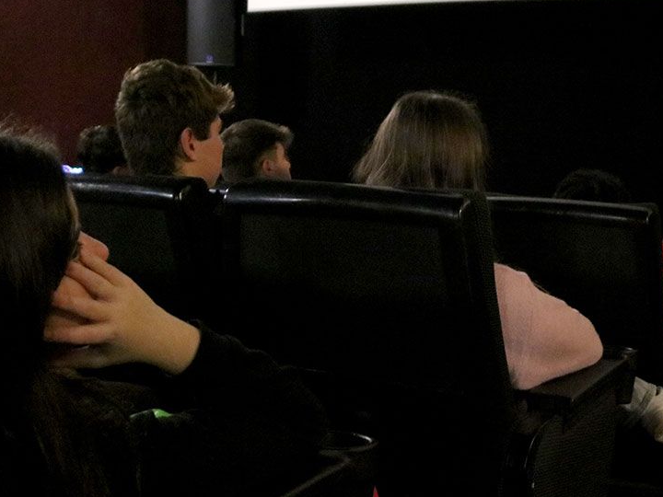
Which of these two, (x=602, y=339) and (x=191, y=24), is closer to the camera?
(x=602, y=339)

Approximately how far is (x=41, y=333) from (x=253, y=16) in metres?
5.29

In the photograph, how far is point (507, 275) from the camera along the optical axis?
5.16 feet

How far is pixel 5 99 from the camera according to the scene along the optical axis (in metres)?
5.23

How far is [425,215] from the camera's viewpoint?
1.29 meters

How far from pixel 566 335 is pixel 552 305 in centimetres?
6

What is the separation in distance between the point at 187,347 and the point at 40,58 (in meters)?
4.71

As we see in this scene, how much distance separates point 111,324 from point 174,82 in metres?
1.34

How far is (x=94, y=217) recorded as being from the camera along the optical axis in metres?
1.58

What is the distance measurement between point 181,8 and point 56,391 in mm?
5537

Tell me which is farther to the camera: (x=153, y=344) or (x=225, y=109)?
(x=225, y=109)

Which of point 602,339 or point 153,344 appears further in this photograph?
point 602,339

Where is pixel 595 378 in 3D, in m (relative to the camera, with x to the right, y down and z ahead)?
(0.41, 0.20, 1.54)

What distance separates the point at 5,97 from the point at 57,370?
4537 mm

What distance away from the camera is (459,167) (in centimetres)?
174

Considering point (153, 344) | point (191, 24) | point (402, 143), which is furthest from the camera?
point (191, 24)

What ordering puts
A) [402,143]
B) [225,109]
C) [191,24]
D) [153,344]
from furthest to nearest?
1. [191,24]
2. [225,109]
3. [402,143]
4. [153,344]

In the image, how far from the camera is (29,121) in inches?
209

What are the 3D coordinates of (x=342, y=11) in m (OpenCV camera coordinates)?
(0.06, -1.30, 5.54)

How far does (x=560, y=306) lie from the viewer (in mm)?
1585

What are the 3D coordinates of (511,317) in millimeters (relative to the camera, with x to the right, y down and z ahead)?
(284, 109, 1571)

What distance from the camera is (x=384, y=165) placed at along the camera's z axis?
1.77 m

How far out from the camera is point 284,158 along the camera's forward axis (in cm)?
276
